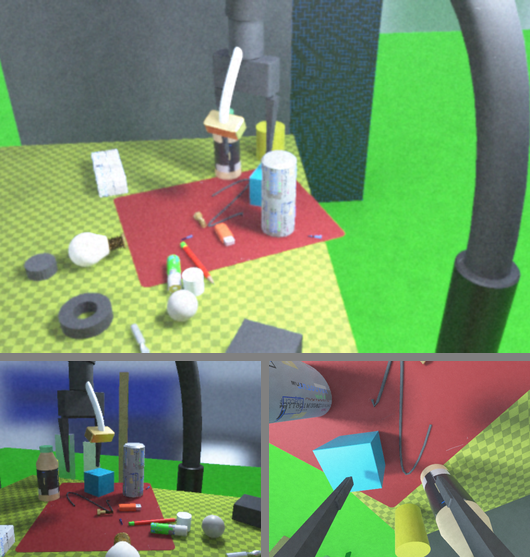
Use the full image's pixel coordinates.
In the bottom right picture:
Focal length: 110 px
gripper-frame offset to the block:
Left: 4 cm, up: 1 cm and forward: 2 cm
gripper line-up move for the cylinder at (410, 532):
Right: 2 cm and down: 12 cm
